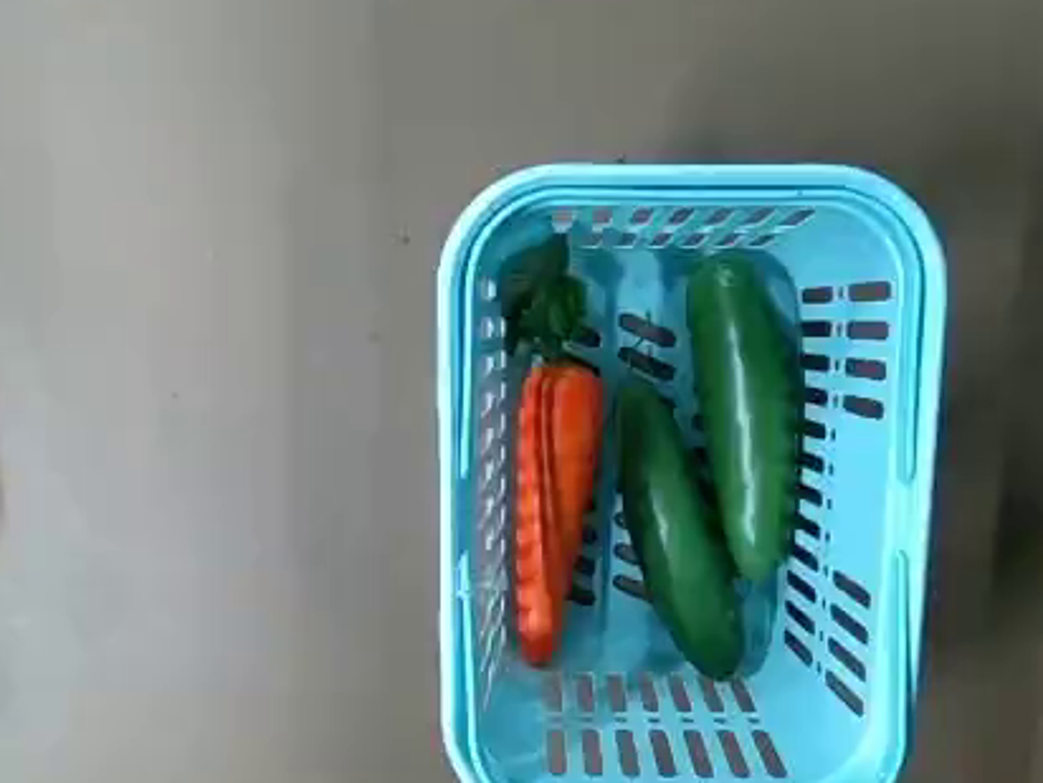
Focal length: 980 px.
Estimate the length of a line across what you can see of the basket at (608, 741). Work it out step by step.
True size ≈ 19.8 cm
Edges: (441, 497), (930, 497)
Size in the image = 930 − 441 = 489 px
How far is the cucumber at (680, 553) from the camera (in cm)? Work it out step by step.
True size ≈ 16.4 cm
Edges: (624, 383), (722, 678)
Size in the image = √((722 − 624)² + (678 − 383)²) = 311 px
Depth = focal length × true size ÷ size in the image = 980 × 16.4 ÷ 311 = 51.7 cm
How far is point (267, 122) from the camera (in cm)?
51.4
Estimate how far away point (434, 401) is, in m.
0.541
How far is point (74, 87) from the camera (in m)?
0.513
